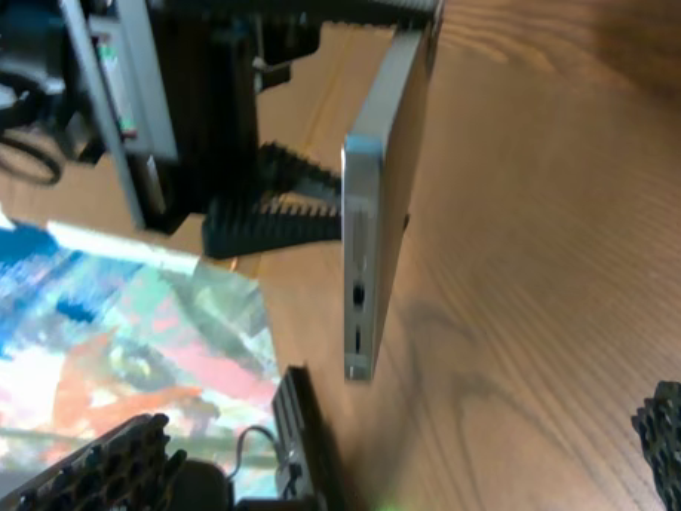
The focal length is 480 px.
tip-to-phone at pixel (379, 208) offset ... 0.2 centimeters left, 3.9 centimeters up, 2.7 centimeters forward.
